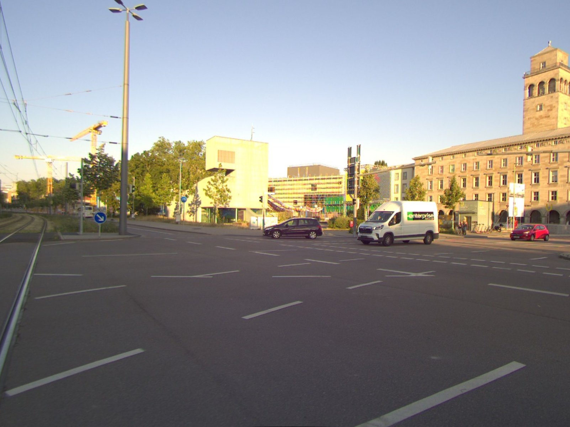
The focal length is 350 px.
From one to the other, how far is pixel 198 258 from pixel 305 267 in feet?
12.3

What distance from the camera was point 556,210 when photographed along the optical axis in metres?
75.9

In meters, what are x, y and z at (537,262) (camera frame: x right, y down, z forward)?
(9.56, 1.77, 13.04)

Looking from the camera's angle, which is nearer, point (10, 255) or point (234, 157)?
point (10, 255)

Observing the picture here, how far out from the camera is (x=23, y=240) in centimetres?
1591

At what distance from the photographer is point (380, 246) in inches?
781

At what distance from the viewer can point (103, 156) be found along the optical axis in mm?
26794

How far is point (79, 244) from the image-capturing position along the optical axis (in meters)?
14.9

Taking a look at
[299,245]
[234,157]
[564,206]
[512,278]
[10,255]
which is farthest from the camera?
[564,206]

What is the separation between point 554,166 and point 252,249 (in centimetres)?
8706

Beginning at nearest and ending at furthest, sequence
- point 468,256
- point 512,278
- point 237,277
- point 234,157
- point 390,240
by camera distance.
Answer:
point 237,277
point 512,278
point 468,256
point 390,240
point 234,157

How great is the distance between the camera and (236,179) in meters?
57.8

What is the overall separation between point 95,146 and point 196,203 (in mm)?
36761

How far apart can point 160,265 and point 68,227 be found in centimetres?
1854

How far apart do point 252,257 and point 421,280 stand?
20.0 ft

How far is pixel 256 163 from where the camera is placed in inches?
2344

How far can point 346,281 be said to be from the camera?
8.11 meters

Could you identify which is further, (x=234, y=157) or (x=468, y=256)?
(x=234, y=157)

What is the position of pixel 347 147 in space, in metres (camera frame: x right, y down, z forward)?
(5.72, -5.77, 31.98)

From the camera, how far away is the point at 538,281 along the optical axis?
8.73 meters

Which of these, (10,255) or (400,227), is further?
(400,227)

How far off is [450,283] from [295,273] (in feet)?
12.5

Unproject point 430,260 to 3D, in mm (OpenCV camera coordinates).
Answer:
(5437, 1686, 12924)
